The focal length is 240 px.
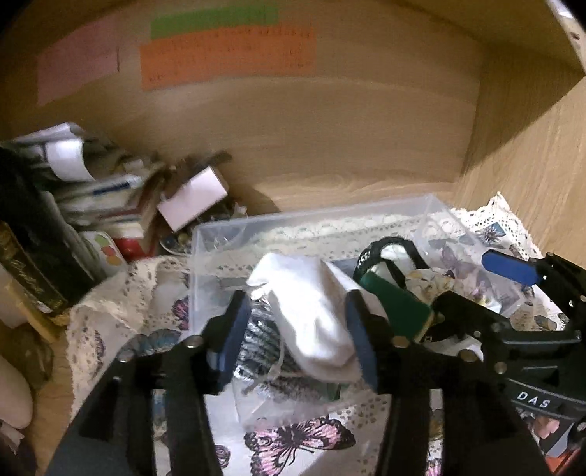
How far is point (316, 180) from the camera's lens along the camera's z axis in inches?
13.08

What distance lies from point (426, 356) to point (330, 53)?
305mm

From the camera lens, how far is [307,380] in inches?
4.99

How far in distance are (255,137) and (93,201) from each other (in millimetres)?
199

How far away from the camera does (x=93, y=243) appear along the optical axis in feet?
0.56

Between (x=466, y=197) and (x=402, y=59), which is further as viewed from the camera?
(x=466, y=197)

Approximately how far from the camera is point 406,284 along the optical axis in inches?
7.10

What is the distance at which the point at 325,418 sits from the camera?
0.458 feet

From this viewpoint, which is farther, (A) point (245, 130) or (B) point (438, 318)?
(A) point (245, 130)

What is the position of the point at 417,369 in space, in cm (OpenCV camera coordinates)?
(4.0, 4.3, 6.1)

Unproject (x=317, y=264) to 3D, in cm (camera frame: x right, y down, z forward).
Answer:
(1.5, 1.6, 14.4)

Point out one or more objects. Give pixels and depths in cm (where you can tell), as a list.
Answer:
- clear plastic bin (298, 221)
- white cloth (313, 311): 12.1 cm
- small white box (192, 198): 22.4 cm

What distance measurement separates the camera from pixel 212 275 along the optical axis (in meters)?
0.23

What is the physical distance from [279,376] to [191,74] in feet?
0.97

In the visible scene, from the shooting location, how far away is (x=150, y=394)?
6.1 centimetres

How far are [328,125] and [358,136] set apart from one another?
0.161ft

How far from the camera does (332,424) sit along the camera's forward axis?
0.14m
